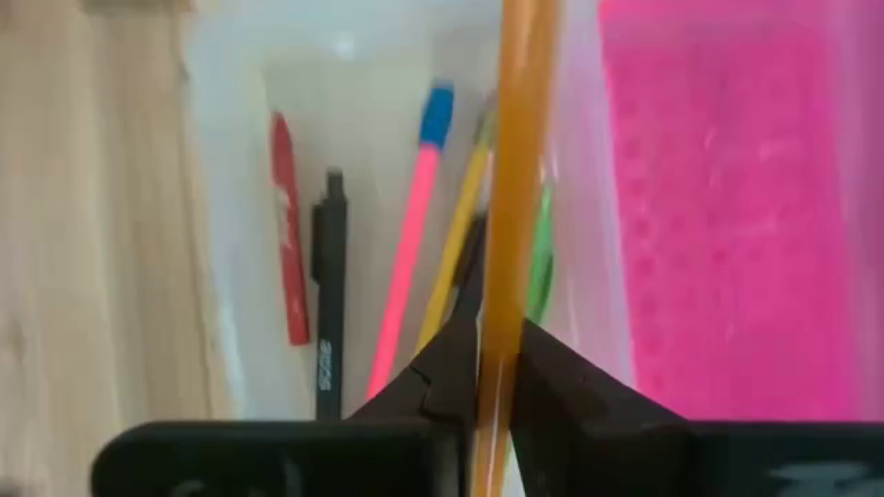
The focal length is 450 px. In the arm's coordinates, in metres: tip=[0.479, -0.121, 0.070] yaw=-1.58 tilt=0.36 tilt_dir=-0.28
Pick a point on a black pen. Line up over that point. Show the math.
Black pen: at (329, 211)
Where the gripper would land: (453, 296)
Error right in the image ≈ -0.048 m
Error up in the image ≈ 0.033 m
Image right, in the arm's axes = (cos(yaw), sin(yaw)) = (cos(-1.58), sin(-1.58)) = (-0.009, -1.000)
Image up, in the arm's axes = (-sin(yaw), cos(yaw)) = (1.000, -0.009)
Move = error right × image right + error up × image up = -0.048 × (-0.009, -1.000) + 0.033 × (1.000, -0.009) = (0.033, 0.048) m
Target = tip + move = (0.479, -0.121) + (0.033, 0.048) = (0.512, -0.073) m
Length of the move = √(0.033² + 0.048²) = 0.058 m
Lined up before the move (within 0.02 m)? 0.058 ≥ 0.02, so no
